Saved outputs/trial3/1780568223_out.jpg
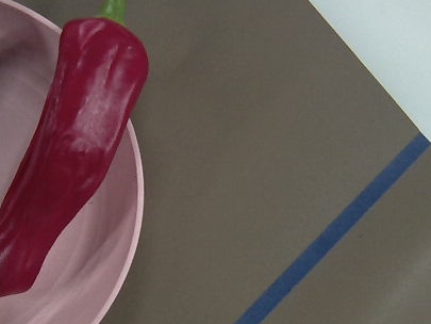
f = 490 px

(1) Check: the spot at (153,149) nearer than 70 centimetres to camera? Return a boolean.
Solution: True
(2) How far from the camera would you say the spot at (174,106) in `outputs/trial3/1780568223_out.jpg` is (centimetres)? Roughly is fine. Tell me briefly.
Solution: I'd say 28 centimetres.
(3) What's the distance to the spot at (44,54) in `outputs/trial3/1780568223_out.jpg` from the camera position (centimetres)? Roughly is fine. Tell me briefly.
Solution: It's 25 centimetres away.
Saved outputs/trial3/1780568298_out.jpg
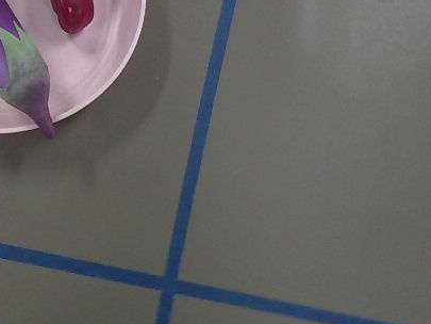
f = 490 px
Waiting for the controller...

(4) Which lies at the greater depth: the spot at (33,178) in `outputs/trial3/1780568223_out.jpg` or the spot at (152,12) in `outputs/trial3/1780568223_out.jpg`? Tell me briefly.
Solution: The spot at (152,12) in `outputs/trial3/1780568223_out.jpg`, I'd say.
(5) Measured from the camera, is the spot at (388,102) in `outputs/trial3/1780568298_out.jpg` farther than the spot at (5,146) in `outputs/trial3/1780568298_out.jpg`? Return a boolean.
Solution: True
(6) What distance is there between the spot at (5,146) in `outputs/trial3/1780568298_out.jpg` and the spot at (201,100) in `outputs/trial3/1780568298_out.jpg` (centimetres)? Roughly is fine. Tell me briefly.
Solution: I'd say 15 centimetres.
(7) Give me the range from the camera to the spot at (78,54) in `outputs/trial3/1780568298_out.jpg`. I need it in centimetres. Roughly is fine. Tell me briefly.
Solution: 35 centimetres or so.
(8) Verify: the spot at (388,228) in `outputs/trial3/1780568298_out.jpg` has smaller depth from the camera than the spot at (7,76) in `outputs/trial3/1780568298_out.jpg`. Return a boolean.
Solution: False
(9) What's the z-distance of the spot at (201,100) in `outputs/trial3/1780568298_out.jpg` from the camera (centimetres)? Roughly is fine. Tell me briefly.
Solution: The spot at (201,100) in `outputs/trial3/1780568298_out.jpg` sits about 37 centimetres away.
